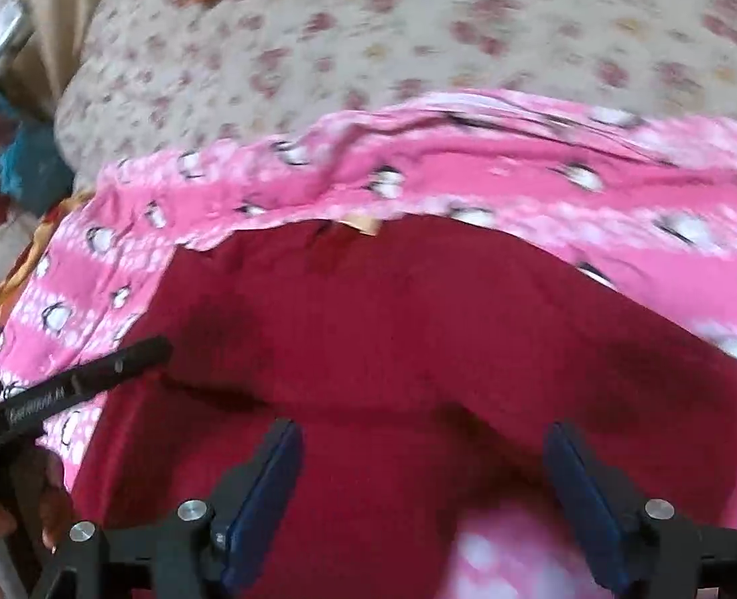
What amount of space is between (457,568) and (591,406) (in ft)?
0.34

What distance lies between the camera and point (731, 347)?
17.0cm

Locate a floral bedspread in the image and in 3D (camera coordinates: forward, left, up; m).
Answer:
(548, 11), at (0.293, -0.158, 0.277)

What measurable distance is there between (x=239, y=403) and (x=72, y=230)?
0.51 m

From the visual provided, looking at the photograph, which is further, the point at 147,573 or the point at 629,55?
the point at 629,55

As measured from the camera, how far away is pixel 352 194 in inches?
16.69

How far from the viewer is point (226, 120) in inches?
19.51

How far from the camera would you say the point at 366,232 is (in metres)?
0.37

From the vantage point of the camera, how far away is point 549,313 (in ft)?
0.75

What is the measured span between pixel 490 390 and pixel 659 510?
0.15m

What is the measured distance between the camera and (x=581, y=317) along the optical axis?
0.22 metres

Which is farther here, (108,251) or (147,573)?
(108,251)

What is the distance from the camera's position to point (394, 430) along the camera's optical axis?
0.22 meters

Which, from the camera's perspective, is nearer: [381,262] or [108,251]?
[381,262]

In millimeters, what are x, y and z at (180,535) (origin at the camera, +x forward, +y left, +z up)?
(65, 38, -44)

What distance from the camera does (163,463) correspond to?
26.4cm

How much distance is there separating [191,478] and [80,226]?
1.694 ft

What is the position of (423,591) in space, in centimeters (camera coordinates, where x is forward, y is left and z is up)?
(15.5, -2.1, -13.4)
